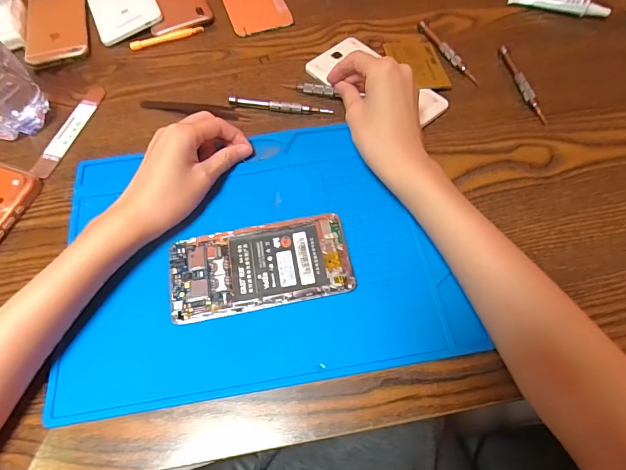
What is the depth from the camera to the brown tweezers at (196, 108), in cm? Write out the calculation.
Edges: (140, 105), (248, 117)
True size across the line of sight ≈ 11.1 cm
Size in pixels = √((248 − 140)² + (117 − 105)²) = 109 px
Focal length ≈ 400 px
Distance from the camera = focal length × true size / size in pixels = 400 × 11.1 / 109 = 40.7 cm
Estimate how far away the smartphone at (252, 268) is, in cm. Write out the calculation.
Edges: (169, 284), (348, 250)
True size across the line of sight ≈ 14.6 cm
Size in pixels = √((348 − 169)² + (284 − 250)²) = 182 px
Distance from the camera = focal length × true size / size in pixels = 400 × 14.6 / 182 = 32.1 cm
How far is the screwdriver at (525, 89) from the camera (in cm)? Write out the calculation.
Edges: (501, 46), (545, 124)
True size across the line of sight ≈ 9.1 cm
Size in pixels = √((545 − 501)² + (124 − 46)²) = 90 px
Distance from the camera = focal length × true size / size in pixels = 400 × 9.1 / 90 = 40.4 cm
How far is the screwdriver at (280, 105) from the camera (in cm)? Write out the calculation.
Edges: (228, 101), (333, 113)
True size across the line of sight ≈ 10.6 cm
Size in pixels = √((333 − 228)² + (113 − 101)²) = 106 px
Distance from the camera = focal length × true size / size in pixels = 400 × 10.6 / 106 = 40.0 cm
